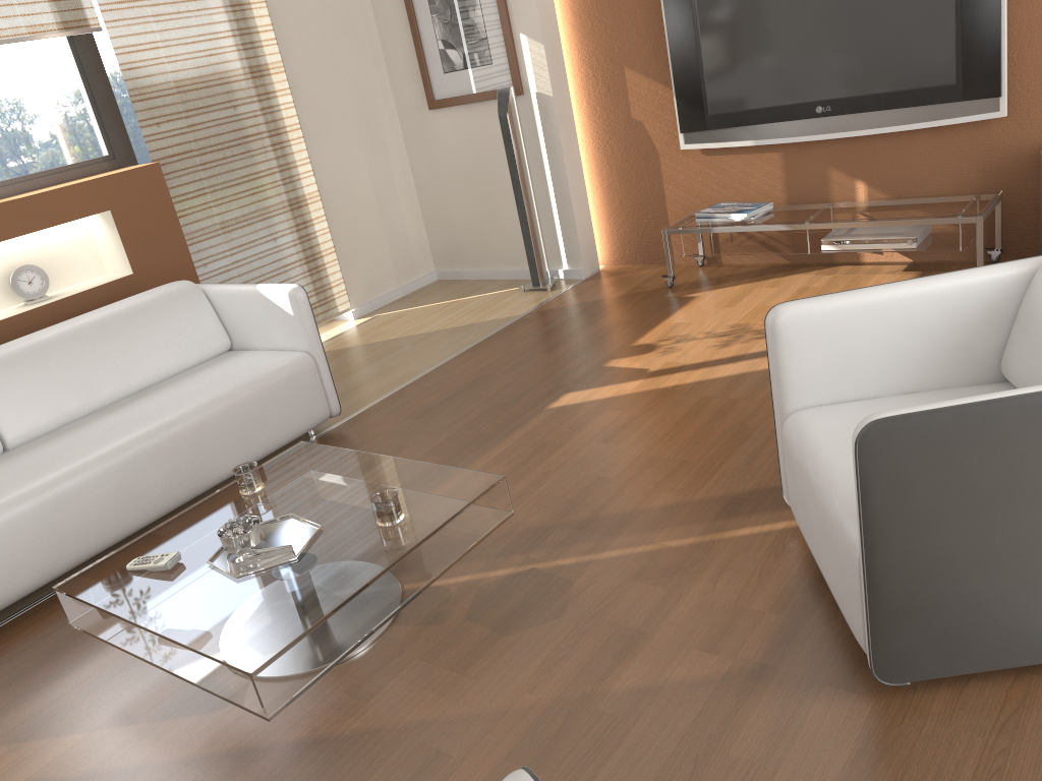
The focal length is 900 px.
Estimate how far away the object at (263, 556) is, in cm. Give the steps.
Opposite edges: (235, 558), (293, 553)
Actual size ~ 15.2 cm
Size in the image = sqrt((293 - 235)**2 + (558 - 553)**2) = 58 px
Depth = focal length * actual size / size in the image = 900 * 15.2 / 58 = 235.9 cm
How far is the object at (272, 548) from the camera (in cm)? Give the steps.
Opposite edges: (208, 564), (320, 525)
Actual size ~ 31.8 cm
Size in the image = sqrt((320 - 208)**2 + (564 - 525)**2) = 119 px
Depth = focal length * actual size / size in the image = 900 * 31.8 / 119 = 240.5 cm
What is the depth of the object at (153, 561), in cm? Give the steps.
Opposite edges: (126, 566), (181, 559)
Actual size ~ 14.9 cm
Size in the image = sqrt((181 - 126)**2 + (566 - 559)**2) = 55 px
Depth = focal length * actual size / size in the image = 900 * 14.9 / 55 = 243.8 cm
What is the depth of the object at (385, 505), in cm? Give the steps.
Opposite edges: (383, 489), (392, 525)
Actual size ~ 10.0 cm
Size in the image = sqrt((392 - 383)**2 + (525 - 489)**2) = 37 px
Depth = focal length * actual size / size in the image = 900 * 10.0 / 37 = 243.2 cm
